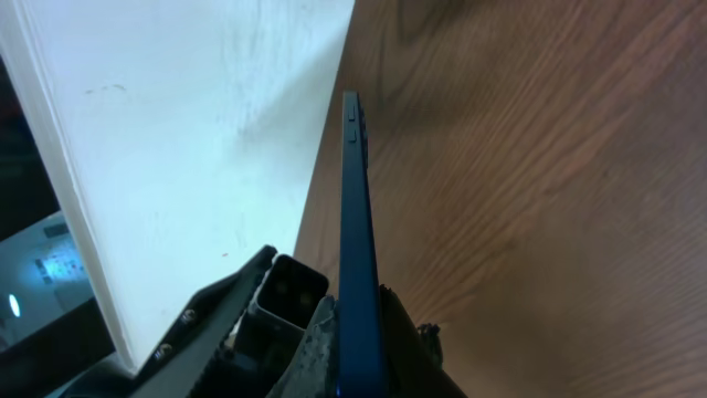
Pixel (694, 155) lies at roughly 26.3 cm from the camera.
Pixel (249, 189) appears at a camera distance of 59.1 cm.
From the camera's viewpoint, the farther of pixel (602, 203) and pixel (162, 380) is pixel (602, 203).
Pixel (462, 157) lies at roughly 41.7 cm from the camera.
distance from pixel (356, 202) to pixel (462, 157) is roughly 34.0 cm
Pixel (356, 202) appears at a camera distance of 10.6 cm.
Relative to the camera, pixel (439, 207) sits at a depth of 46.3 cm.
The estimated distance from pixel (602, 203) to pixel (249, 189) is 47.9 cm.
